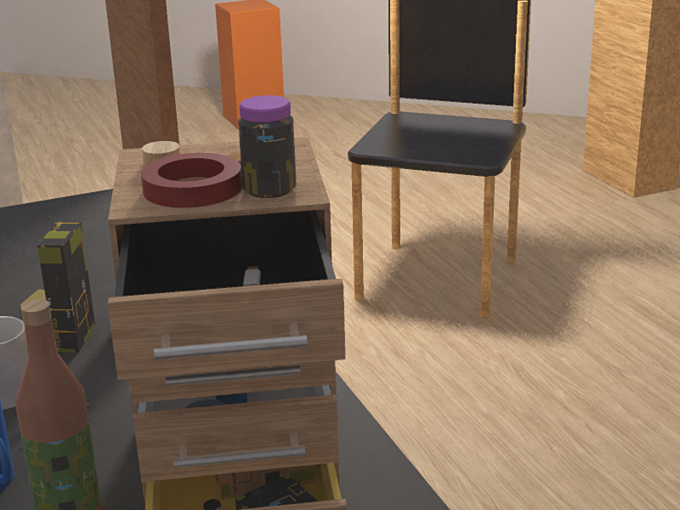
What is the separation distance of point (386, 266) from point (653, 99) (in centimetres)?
114.5

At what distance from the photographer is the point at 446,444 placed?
2.507 metres

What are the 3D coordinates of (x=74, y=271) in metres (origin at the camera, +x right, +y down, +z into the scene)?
(-0.406, 0.025, 1.640)

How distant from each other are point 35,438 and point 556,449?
1.561 metres

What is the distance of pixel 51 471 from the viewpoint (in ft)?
3.942

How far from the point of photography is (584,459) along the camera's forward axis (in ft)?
8.011

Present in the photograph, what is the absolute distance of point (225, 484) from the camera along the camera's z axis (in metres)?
1.302

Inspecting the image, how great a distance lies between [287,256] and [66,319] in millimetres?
531

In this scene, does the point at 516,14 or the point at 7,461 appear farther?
the point at 516,14

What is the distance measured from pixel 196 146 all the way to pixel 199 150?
14 millimetres

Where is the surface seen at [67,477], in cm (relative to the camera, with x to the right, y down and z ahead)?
(-30.7, 25.0, 120.9)

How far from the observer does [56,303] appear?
163.0cm

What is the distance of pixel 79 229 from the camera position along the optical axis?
65.48 inches

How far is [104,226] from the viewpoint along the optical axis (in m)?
2.114

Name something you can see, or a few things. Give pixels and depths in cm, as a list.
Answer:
- USB stick [252,276]: 120.7 cm
- jar [267,146]: 117.0 cm

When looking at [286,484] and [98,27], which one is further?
[98,27]

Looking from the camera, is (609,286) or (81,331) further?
(609,286)

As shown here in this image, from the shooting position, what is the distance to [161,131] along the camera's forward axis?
2458 mm
